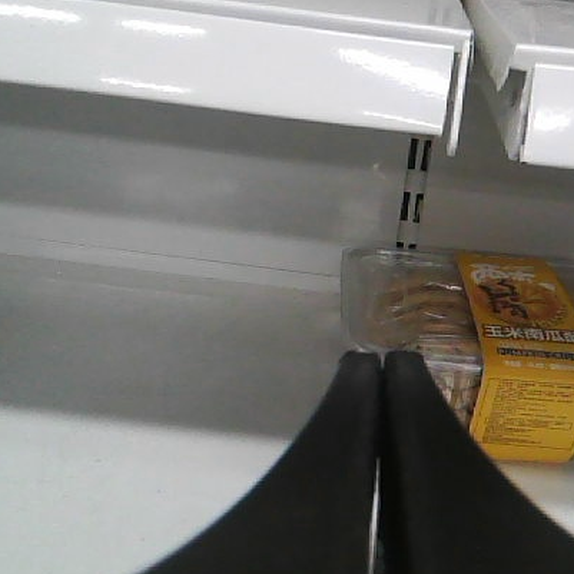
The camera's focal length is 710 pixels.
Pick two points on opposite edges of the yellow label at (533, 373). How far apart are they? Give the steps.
Real size ≈ 15.3 cm
Opposite edges: (524, 257), (541, 460)
Size in the image = sqrt((541 - 524)^2 + (460 - 257)^2) = 204 px
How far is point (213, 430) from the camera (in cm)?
48.0
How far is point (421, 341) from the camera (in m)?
0.444
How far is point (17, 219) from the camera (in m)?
0.646
